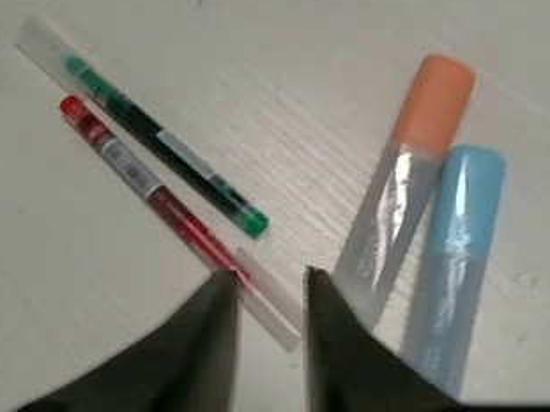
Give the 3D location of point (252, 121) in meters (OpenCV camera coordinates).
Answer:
(-0.009, -0.036, 0.297)

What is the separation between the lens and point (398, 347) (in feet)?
0.872

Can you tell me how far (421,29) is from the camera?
30.4cm

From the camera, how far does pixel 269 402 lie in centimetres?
26.7

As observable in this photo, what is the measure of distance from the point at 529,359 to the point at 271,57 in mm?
165

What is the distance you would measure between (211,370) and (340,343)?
1.9cm

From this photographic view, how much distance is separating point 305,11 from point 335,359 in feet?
0.787

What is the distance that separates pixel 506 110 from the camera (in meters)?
0.292

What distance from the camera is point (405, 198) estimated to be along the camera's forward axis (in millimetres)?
273

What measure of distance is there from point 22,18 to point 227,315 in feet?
0.790

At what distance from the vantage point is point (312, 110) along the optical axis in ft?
0.974

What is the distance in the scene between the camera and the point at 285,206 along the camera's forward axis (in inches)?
11.29

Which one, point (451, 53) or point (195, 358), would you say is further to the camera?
point (451, 53)

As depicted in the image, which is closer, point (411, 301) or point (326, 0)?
point (411, 301)

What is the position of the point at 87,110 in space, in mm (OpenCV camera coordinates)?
(-79, -40, 296)

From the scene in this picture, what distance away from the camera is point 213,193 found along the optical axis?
0.930 feet

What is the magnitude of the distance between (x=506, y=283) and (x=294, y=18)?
0.480ft

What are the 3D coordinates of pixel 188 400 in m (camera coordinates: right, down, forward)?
(-0.010, 0.023, 0.083)

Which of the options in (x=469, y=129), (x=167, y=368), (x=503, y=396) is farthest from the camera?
(x=469, y=129)

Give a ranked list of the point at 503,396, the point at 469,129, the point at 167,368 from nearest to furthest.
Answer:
the point at 167,368 < the point at 503,396 < the point at 469,129

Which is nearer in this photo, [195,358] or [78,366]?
[195,358]

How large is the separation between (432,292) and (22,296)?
163 mm

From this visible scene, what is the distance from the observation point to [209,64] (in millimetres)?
305
